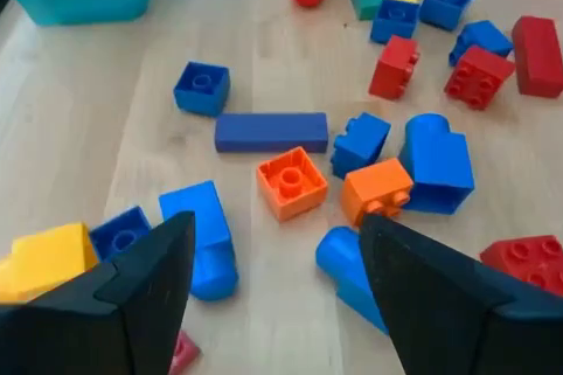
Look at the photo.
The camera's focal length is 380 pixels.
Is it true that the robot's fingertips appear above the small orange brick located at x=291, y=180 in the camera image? No.
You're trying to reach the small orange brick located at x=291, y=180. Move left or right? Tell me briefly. Right, as far as I can tell.
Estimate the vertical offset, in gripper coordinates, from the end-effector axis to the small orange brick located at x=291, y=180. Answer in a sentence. You'd move 1.2 inches down.
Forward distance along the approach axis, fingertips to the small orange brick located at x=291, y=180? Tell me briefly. Approx. 4.6 inches.
